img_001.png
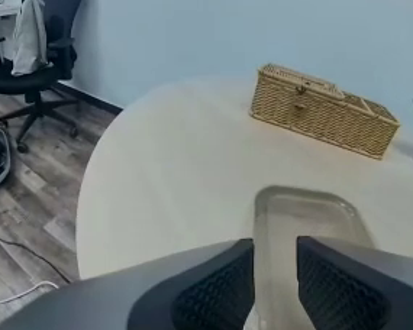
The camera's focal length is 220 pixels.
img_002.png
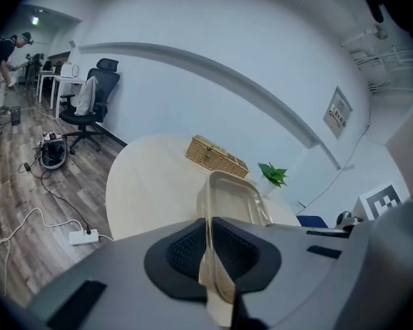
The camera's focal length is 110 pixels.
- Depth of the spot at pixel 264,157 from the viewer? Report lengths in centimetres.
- 122.6 centimeters
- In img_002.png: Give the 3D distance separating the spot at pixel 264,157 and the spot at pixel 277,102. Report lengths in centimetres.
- 63.6 centimeters
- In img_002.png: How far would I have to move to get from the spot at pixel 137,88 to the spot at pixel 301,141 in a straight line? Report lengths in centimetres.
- 220.3 centimeters
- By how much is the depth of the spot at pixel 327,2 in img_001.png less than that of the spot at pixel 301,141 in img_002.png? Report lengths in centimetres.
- 31.7 centimeters
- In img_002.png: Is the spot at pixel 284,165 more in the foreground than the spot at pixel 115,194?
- no
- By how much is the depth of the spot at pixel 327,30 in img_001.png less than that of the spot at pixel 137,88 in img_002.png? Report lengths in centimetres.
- 25.1 centimeters
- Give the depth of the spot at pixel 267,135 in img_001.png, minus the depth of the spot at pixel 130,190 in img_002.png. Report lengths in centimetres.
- 16.5 centimeters
